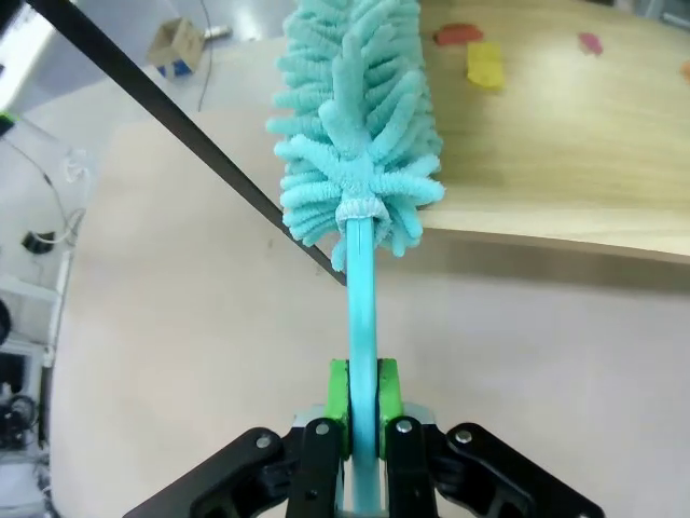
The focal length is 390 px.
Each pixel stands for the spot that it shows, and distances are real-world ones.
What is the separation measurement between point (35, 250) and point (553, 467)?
7.690 feet

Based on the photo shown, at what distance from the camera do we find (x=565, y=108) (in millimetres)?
187

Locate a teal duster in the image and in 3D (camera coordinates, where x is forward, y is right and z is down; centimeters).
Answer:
(356,141), at (12.8, 0.5, -4.2)

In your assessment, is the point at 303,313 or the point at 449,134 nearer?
the point at 449,134

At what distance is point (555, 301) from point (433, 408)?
0.472ft

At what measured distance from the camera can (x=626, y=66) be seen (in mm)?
183

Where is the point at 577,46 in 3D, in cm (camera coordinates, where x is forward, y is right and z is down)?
(19.4, 15.6, -14.5)

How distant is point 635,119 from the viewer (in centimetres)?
17.5

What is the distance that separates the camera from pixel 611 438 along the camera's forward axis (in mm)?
266

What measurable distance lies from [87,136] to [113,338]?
2.023m

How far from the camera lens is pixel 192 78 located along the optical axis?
1727 mm

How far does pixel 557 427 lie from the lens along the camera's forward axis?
11.16 inches

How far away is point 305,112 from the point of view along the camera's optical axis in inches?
5.49

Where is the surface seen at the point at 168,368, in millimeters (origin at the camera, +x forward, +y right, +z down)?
(383, -187, 110)

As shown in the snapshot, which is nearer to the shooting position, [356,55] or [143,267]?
[356,55]

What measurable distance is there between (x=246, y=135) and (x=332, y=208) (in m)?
0.341

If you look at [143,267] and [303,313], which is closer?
[303,313]

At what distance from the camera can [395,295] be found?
1.139 ft
